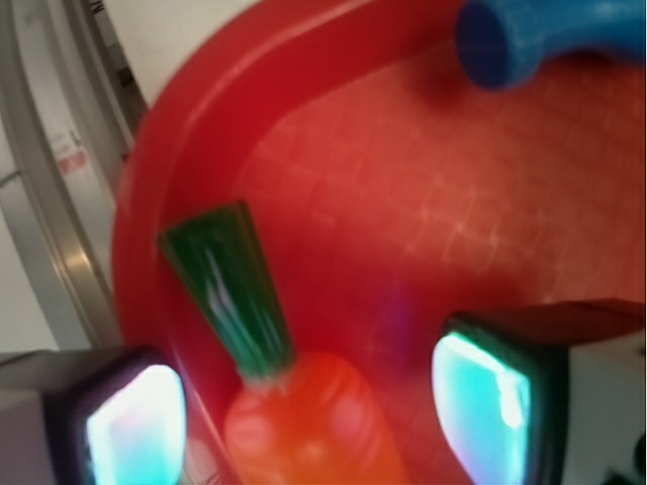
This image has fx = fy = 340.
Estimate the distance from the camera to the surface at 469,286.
about 3.5 inches
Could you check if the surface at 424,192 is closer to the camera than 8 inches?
yes
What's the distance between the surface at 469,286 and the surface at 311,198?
about 1.9 inches
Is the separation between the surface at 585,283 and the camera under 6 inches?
yes
